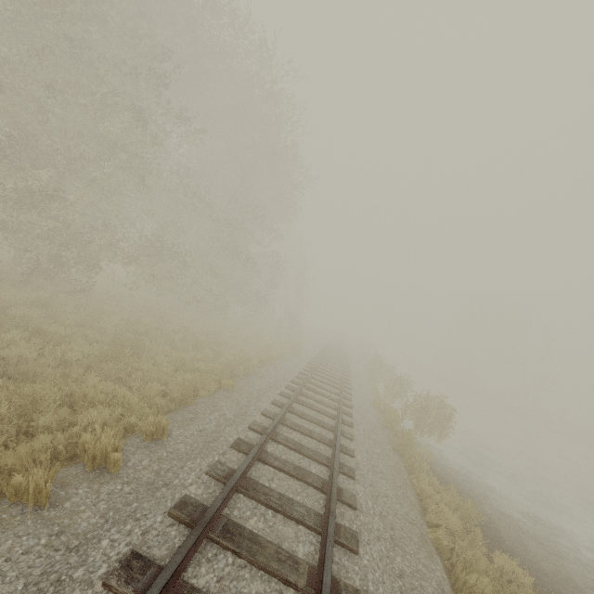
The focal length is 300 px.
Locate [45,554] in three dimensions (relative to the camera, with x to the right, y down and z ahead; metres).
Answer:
(-2.46, 2.52, 2.91)

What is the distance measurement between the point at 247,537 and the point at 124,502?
5.35 ft

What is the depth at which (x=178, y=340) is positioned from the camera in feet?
41.3

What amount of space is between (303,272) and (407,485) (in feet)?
97.0

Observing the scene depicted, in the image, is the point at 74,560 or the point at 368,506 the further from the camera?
the point at 368,506

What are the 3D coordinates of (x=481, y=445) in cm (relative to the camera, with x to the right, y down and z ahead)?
(1026, 830, 1655)

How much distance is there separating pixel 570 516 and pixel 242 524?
14.0m

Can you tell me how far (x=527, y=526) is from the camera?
8789 millimetres

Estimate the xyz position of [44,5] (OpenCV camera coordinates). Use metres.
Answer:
(-7.24, -8.35, 8.50)

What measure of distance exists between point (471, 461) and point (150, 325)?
50.0ft

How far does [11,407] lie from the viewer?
4.74 meters

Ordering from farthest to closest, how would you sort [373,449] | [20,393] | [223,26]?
[223,26] > [373,449] > [20,393]

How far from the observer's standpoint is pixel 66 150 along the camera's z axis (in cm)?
1172

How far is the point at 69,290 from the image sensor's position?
13641mm

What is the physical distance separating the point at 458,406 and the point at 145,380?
30374mm

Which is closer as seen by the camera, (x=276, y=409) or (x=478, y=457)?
(x=276, y=409)

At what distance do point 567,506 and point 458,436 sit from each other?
4.97 metres

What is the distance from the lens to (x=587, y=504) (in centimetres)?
1340

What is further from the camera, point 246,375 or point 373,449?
point 246,375

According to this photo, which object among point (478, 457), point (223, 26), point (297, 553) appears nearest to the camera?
point (297, 553)

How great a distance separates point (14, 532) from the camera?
9.86 feet
